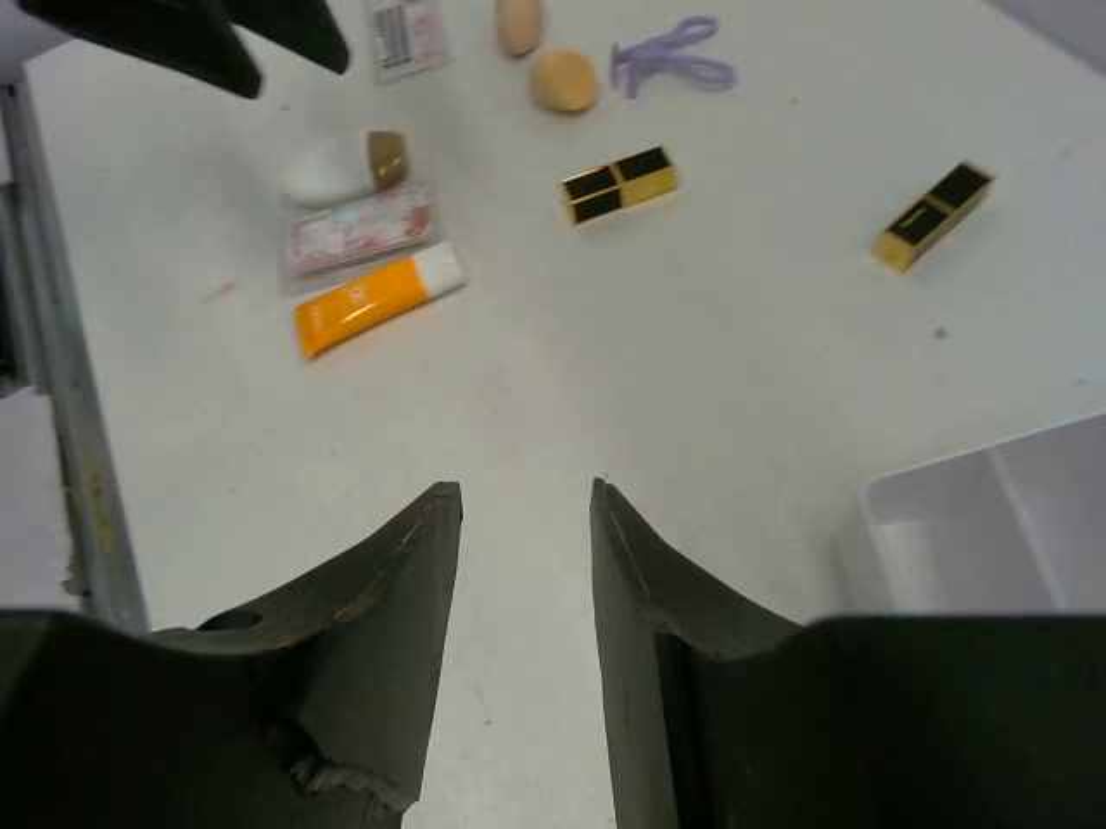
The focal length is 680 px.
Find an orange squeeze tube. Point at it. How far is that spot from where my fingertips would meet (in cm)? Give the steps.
Where the fingertips would meet: at (524, 499), depth ≈ 14.9 cm
Orange squeeze tube: at (427, 275), depth ≈ 44.4 cm
Ahead = object depth - fingertip depth = 44.4 - 14.9 = 29.5 cm
Right of the fingertips ≈ -7.6 cm
Down from the fingertips ≈ -11.4 cm
Total distance = sqrt(ahead^2 + right^2 + down^2) = sqrt(29.5^2 + (-7.6)^2 + (-11.4)^2) = 32.5 cm
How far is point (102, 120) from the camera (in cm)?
60.2
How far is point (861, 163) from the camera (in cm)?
44.7
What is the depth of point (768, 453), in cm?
37.3
